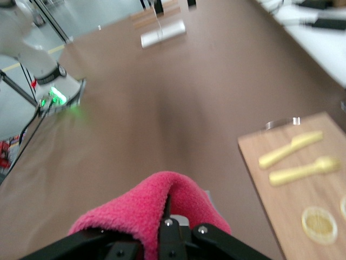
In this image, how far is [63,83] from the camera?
3.012 feet

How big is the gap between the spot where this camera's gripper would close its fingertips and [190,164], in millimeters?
431

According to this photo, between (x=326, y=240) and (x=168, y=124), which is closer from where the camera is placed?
(x=326, y=240)

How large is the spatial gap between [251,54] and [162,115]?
415mm

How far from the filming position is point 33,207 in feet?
2.163

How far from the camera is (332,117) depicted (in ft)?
1.788

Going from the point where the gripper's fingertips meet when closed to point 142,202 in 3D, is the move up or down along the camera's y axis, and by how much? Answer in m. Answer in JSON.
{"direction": "up", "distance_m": 0.020}

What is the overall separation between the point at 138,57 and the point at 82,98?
1.087ft

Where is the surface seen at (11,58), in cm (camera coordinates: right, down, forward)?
(-61.3, -27.4, 78.2)

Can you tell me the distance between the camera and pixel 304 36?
771mm

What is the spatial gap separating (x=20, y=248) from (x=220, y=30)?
1.093 meters

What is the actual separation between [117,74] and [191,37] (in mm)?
399

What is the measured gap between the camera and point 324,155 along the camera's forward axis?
488 mm

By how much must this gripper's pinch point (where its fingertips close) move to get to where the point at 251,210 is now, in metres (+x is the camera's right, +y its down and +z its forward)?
(0.186, 0.120, 0.307)

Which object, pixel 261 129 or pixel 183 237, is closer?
pixel 183 237

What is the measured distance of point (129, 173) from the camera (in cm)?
63.1

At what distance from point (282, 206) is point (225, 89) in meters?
0.411

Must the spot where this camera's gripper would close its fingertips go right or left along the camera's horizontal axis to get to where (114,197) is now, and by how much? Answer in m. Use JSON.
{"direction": "left", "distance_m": 0.158}

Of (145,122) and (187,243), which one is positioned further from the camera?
(145,122)

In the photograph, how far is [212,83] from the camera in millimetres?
762

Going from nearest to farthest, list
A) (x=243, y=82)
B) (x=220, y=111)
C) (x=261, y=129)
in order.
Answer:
(x=261, y=129) < (x=220, y=111) < (x=243, y=82)

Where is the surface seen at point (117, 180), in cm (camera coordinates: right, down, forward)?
(-17.2, 15.0, 62.8)

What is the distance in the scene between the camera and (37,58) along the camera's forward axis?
0.812m

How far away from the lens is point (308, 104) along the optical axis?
0.590m

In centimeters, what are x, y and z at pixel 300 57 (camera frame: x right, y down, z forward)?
(43.4, -25.3, 71.3)

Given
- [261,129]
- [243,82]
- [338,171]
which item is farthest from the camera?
[243,82]

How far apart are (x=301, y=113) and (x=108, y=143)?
614 millimetres
